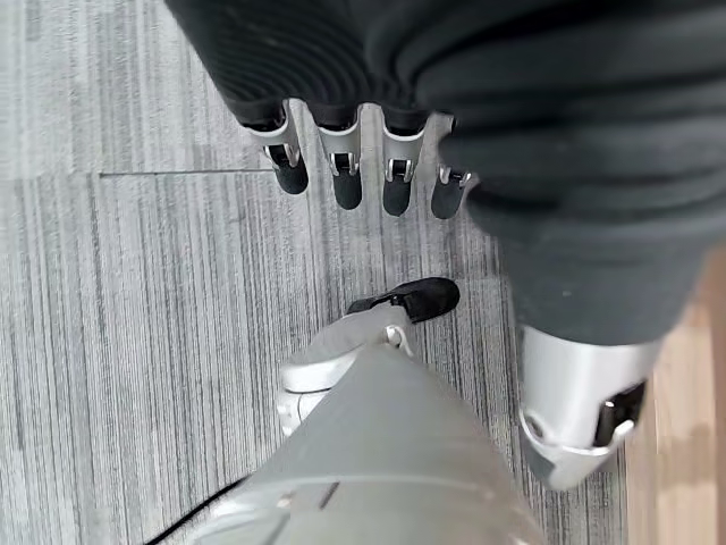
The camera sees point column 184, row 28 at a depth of 2.8 inches.
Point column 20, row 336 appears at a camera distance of 20.7 inches.
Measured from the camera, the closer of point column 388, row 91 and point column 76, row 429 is point column 388, row 91.
